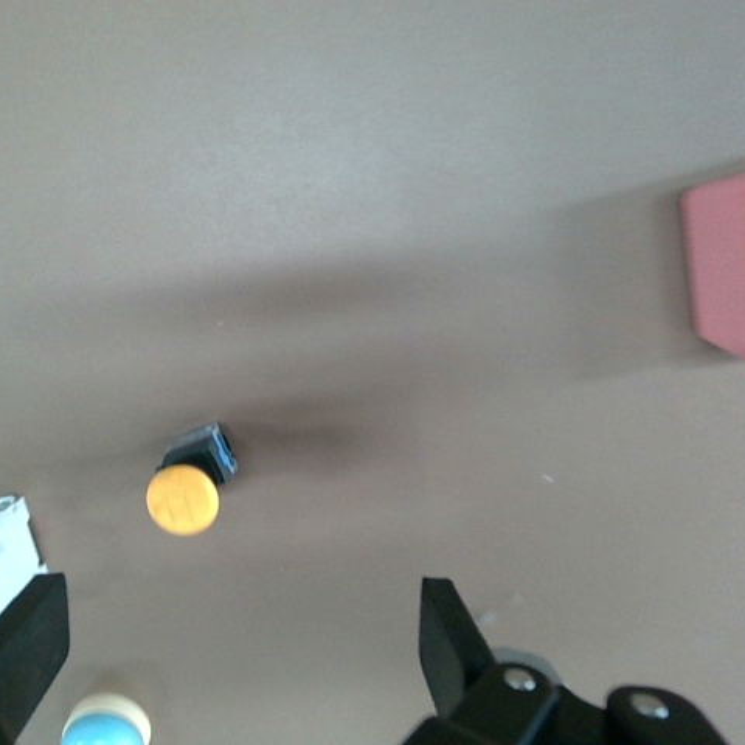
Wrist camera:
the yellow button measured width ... 3.8 centimetres
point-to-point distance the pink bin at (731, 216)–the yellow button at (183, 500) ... 32.2 centimetres
